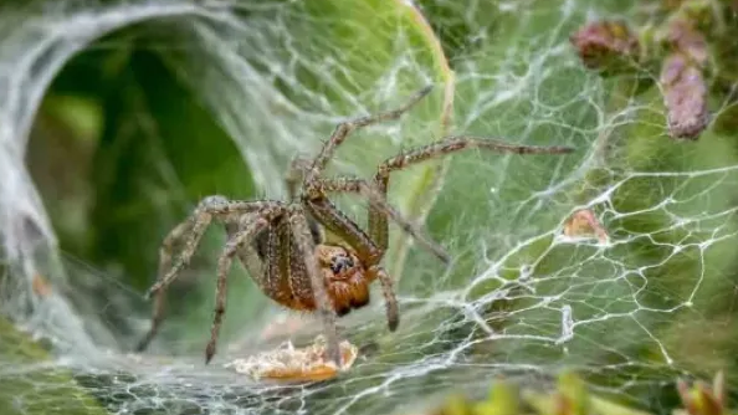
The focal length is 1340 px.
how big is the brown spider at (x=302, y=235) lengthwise approx. 37 mm
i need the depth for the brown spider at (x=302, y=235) approx. 101 mm
